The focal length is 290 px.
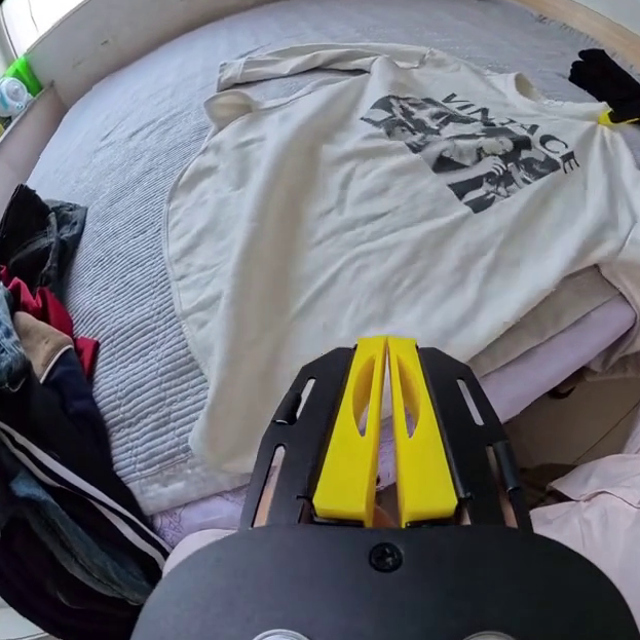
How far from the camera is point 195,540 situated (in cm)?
22.1

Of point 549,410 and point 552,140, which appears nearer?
point 552,140

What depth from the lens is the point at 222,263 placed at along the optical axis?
1.042ft

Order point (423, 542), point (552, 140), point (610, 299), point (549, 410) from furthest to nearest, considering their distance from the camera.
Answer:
1. point (549, 410)
2. point (552, 140)
3. point (610, 299)
4. point (423, 542)

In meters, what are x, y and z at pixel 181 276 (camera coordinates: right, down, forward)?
(-0.163, -0.049, 0.326)

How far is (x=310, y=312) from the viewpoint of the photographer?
0.27 metres

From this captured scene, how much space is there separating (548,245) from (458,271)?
120mm

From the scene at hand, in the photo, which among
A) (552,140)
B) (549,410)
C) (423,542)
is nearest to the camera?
(423,542)

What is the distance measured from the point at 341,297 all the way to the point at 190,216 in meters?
0.25

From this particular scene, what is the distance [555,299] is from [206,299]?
1.200 feet

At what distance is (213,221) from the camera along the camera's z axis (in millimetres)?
349

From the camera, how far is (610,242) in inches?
9.07

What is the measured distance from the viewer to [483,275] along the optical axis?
9.93 inches

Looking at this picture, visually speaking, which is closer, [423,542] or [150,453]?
[423,542]

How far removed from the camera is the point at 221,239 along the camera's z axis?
13.03 inches

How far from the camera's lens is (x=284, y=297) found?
284 millimetres

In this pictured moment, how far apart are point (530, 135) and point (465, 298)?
0.33m

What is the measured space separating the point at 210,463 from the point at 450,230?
330mm

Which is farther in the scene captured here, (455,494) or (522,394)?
(522,394)

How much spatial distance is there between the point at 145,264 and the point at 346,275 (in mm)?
271

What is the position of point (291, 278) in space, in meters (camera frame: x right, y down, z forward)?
(-0.029, -0.040, 0.288)

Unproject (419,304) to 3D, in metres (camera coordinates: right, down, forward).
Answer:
(0.091, -0.015, 0.257)

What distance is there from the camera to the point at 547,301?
0.23 m
